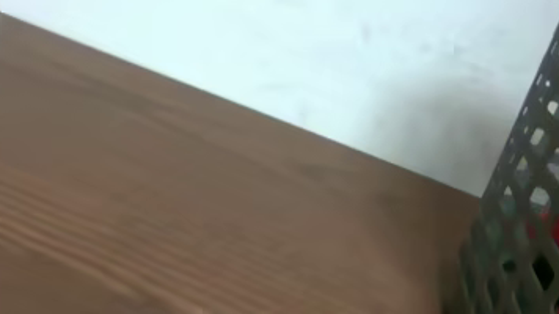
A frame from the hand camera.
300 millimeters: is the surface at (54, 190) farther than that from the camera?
Yes
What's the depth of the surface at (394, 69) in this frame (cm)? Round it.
58 centimeters
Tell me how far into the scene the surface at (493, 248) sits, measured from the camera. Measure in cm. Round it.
33 centimeters
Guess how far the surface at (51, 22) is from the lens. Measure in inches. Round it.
26 inches
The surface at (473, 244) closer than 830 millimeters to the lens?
Yes
